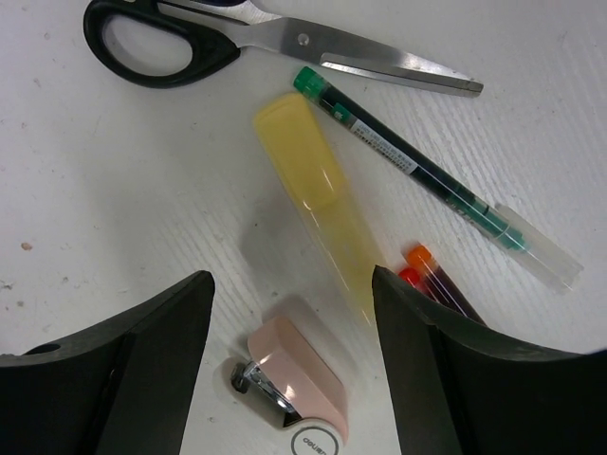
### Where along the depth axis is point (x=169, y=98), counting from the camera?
Approximately 6.2 inches.

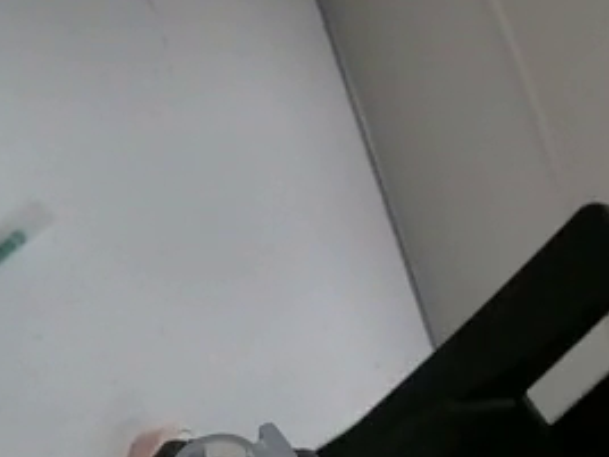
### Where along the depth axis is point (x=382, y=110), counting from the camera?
Approximately 37.8 inches.

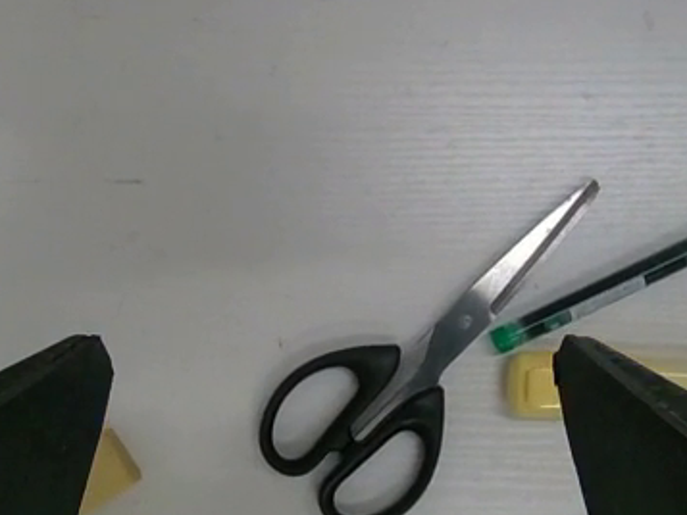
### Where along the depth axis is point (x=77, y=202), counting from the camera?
Approximately 11.0 inches.

